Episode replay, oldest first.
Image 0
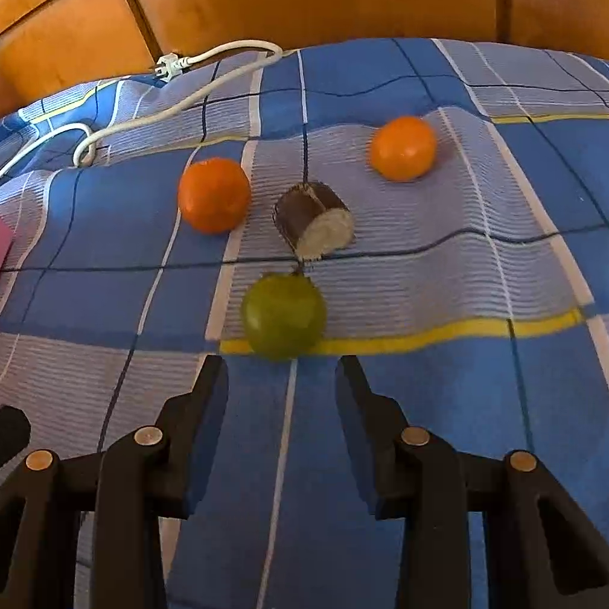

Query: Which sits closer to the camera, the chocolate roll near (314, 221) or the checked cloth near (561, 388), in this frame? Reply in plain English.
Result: Between the chocolate roll near (314, 221) and the checked cloth near (561, 388), the one that comes first in depth is the checked cloth.
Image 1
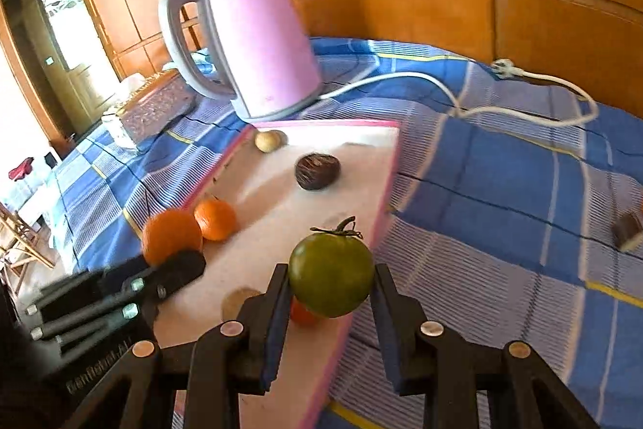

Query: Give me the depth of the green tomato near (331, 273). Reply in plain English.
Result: The green tomato near (331, 273) sits 0.101 m from the camera.
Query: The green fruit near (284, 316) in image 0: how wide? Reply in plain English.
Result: Side to side, the width of the green fruit near (284, 316) in image 0 is about 0.033 m.
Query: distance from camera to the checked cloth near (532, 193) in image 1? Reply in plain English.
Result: Along the camera's viewing axis, the checked cloth near (532, 193) in image 1 is 0.230 m out.
